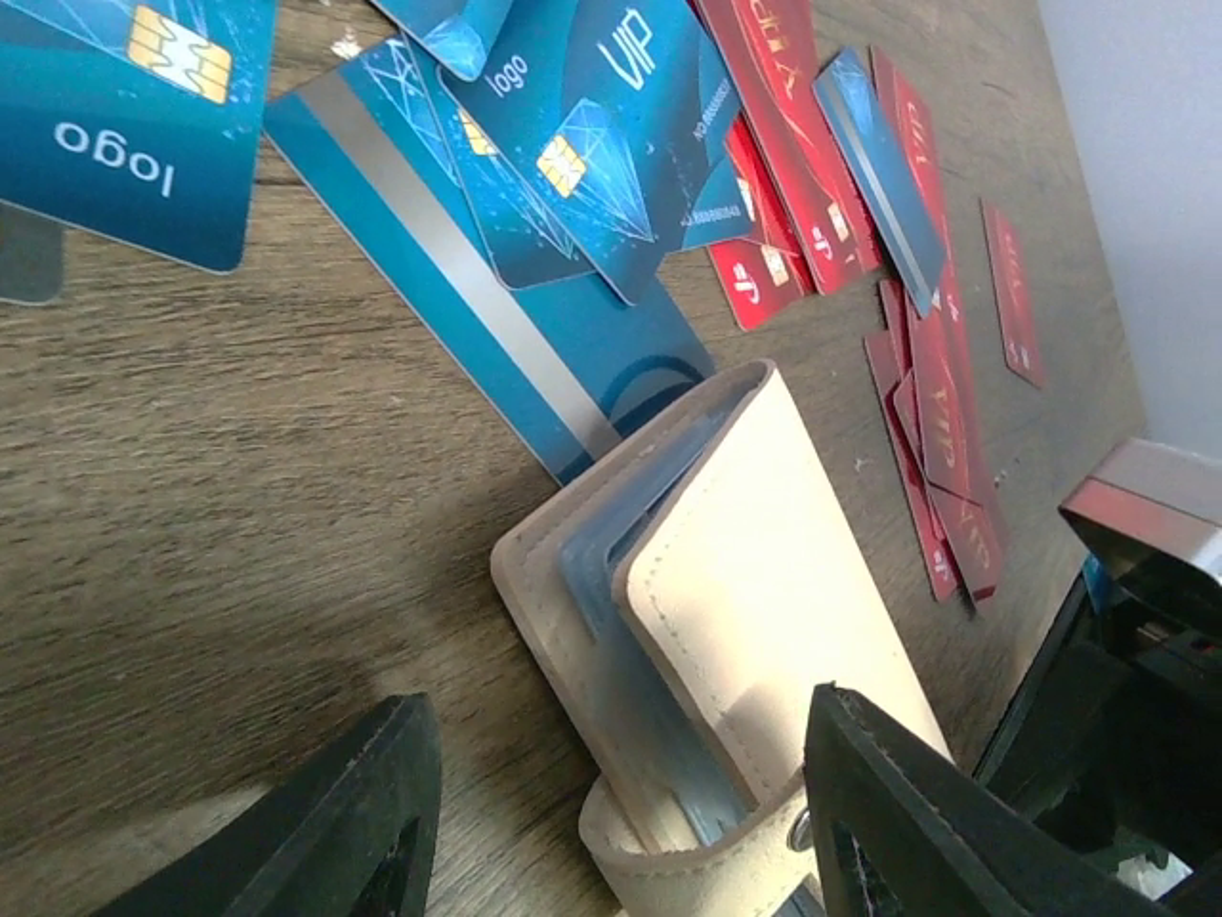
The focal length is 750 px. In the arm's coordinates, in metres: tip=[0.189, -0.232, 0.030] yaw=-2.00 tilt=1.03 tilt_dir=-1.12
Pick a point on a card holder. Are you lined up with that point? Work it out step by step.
Card holder: pixel (690, 587)
Spot straight below the gripper: (509, 731)
Offset right in the image ≈ 0.011 m
Offset up in the image ≈ 0.019 m
Image right, in the arm's axes = (cos(yaw), sin(yaw)) = (cos(-2.00), sin(-2.00)) = (-0.416, -0.909)
Image up, in the arm's axes = (-sin(yaw), cos(yaw)) = (0.909, -0.416)
Move = offset right × image right + offset up × image up = 0.011 × (-0.416, -0.909) + 0.019 × (0.909, -0.416) = (0.013, -0.018) m
New position = tip + move = (0.189, -0.232) + (0.013, -0.018) = (0.202, -0.250) m
Length of the move = √(0.013² + (-0.018)²) = 0.022 m
Lined up (within 0.02 m)? 0.022 ≥ 0.02, so no
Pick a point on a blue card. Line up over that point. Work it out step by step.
Blue card: pixel (863, 132)
Spot straight below the gripper: (509, 731)
Offset right in the image ≈ 0.135 m
Offset up in the image ≈ 0.182 m
Image right, in the arm's axes = (cos(yaw), sin(yaw)) = (cos(-2.00), sin(-2.00)) = (-0.416, -0.909)
Image up, in the arm's axes = (-sin(yaw), cos(yaw)) = (0.909, -0.416)
Move = offset right × image right + offset up × image up = 0.135 × (-0.416, -0.909) + 0.182 × (0.909, -0.416) = (0.109, -0.198) m
New position = tip + move = (0.189, -0.232) + (0.109, -0.198) = (0.298, -0.430) m
Length of the move = √(0.109² + (-0.198)²) = 0.226 m
Lined up to begin with (within 0.02 m)? 0.226 ≥ 0.02, so no
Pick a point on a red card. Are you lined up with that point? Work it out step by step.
Red card: pixel (1020, 342)
Spot straight below the gripper: (509, 731)
Offset right in the image ≈ 0.295 m
Offset up in the image ≈ 0.160 m
Image right, in the arm's axes = (cos(yaw), sin(yaw)) = (cos(-2.00), sin(-2.00)) = (-0.416, -0.909)
Image up, in the arm's axes = (-sin(yaw), cos(yaw)) = (0.909, -0.416)
Move = offset right × image right + offset up × image up = 0.295 × (-0.416, -0.909) + 0.160 × (0.909, -0.416) = (0.023, -0.335) m
New position = tip + move = (0.189, -0.232) + (0.023, -0.335) = (0.212, -0.567) m
Length of the move = √(0.023² + (-0.335)²) = 0.336 m
Lined up (within 0.02 m)? 0.336 ≥ 0.02, so no
